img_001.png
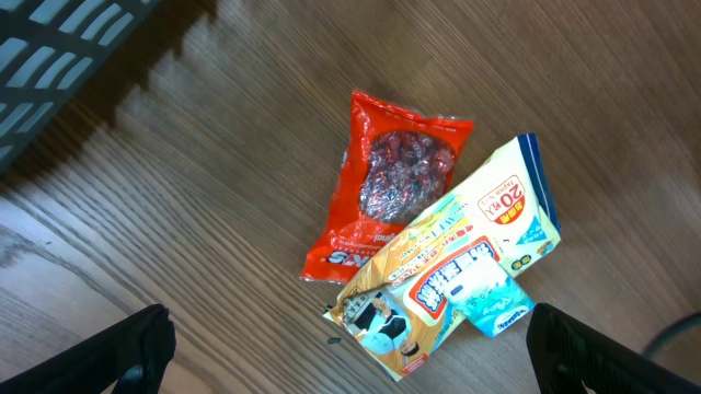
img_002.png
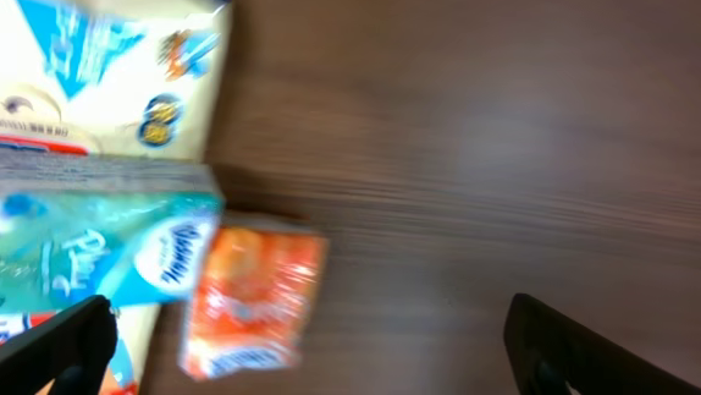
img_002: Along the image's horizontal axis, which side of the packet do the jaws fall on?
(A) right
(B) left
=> A
